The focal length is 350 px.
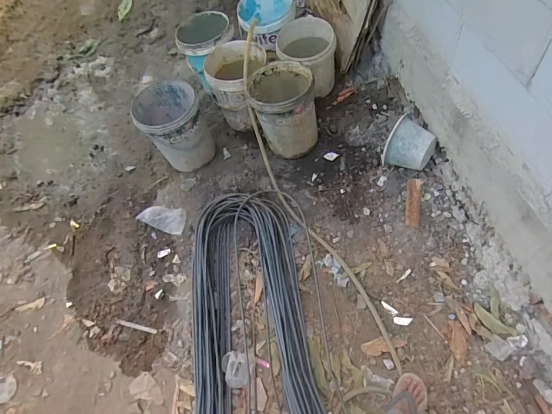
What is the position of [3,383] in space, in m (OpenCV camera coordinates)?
(-1.062, 0.690, 1.441)

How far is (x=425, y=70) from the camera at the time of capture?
1373 mm

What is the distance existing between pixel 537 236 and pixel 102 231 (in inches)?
71.58

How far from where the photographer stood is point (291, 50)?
187.8cm

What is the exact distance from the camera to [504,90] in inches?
39.08

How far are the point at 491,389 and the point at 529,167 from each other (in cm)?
72.7

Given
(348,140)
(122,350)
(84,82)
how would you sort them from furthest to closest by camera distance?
(84,82)
(348,140)
(122,350)

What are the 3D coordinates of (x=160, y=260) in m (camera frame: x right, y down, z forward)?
(-0.531, 0.250, 1.659)

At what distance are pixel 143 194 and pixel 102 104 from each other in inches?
31.17

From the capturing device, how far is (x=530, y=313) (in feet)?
3.730

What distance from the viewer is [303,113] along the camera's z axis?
1.521 m

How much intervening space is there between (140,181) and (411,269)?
140.1cm

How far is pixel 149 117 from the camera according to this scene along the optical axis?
173.1cm

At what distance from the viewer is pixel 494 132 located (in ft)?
3.537

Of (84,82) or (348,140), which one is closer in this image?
(348,140)

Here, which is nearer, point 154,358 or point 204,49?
point 154,358

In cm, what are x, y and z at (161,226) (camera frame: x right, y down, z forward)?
(-55.3, 9.3, 173.8)

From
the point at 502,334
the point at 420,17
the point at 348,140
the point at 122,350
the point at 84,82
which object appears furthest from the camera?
the point at 84,82

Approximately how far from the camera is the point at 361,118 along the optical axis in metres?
1.758

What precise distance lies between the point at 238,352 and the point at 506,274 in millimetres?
1014

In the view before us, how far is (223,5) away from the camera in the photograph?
7.954ft

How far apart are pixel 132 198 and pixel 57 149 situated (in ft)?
2.155

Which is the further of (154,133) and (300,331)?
(154,133)
